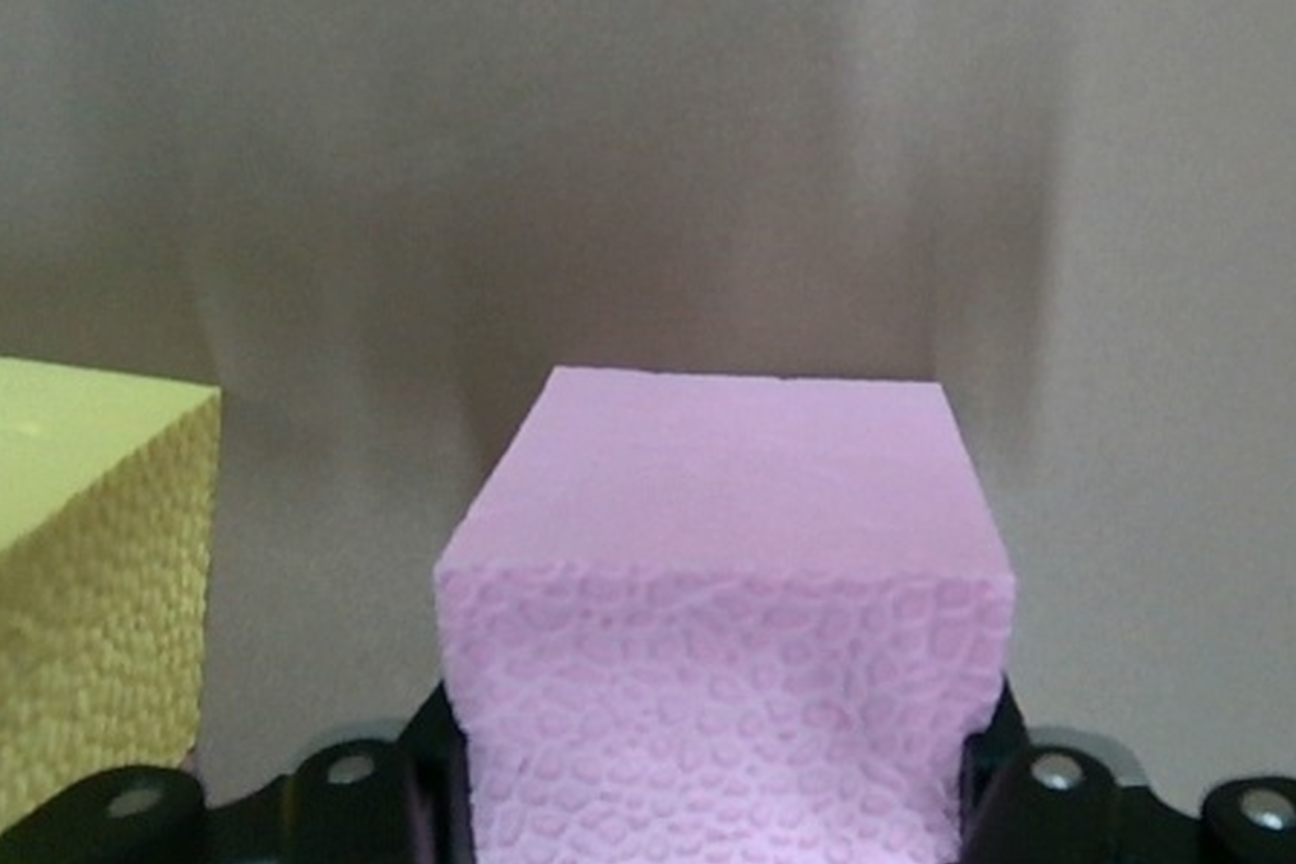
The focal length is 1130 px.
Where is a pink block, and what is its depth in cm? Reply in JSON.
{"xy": [723, 590], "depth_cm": 11.8}
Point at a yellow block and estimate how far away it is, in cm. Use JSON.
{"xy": [39, 494], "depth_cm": 12.7}
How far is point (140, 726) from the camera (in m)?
0.156
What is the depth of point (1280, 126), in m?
0.173
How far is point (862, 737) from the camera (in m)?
0.123
